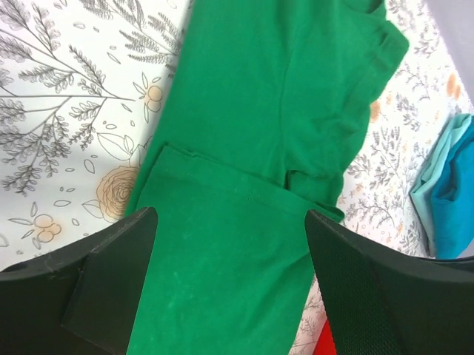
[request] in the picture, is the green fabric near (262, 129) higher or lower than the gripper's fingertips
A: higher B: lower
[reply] A: higher
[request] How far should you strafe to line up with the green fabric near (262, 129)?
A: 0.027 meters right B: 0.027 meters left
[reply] A: 0.027 meters right
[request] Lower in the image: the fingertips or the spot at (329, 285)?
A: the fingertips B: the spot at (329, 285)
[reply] B: the spot at (329, 285)
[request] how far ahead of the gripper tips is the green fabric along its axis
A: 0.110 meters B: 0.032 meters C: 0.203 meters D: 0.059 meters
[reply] A: 0.110 meters
